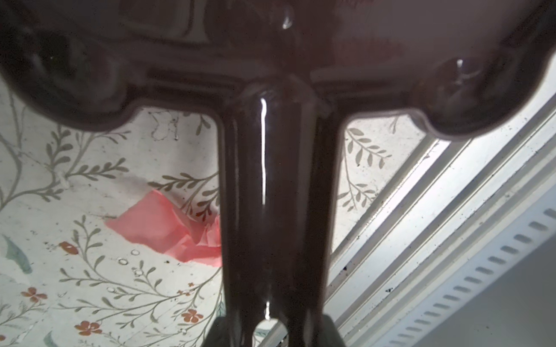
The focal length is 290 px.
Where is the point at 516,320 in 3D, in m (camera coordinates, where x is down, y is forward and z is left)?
(0.123, 0.264, -0.213)

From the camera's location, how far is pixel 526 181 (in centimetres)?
17.1

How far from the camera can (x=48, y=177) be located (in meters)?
0.14

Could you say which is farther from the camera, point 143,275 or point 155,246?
point 143,275

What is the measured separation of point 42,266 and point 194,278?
9.2 cm

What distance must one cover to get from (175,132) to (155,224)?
0.144 feet

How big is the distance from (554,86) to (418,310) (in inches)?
6.92

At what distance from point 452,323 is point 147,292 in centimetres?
25.3

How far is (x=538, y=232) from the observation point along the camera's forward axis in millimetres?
200

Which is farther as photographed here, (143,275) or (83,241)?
(143,275)

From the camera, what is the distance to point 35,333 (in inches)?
8.39

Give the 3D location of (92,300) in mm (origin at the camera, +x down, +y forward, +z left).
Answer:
(82, 198, 128)

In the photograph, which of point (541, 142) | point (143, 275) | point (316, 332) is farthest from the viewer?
point (143, 275)

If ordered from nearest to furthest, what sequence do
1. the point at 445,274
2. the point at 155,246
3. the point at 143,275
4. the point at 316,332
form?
1. the point at 316,332
2. the point at 155,246
3. the point at 143,275
4. the point at 445,274

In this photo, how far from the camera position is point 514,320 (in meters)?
0.26

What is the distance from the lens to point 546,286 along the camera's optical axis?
23.8 cm

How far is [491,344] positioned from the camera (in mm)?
287

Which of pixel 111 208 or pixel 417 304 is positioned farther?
pixel 417 304

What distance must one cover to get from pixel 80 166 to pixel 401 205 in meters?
0.18

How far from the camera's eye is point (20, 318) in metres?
0.20

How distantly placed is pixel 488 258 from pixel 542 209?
1.81 inches

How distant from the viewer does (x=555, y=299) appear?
25.0cm

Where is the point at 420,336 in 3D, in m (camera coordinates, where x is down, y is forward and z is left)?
(0.138, 0.264, -0.128)
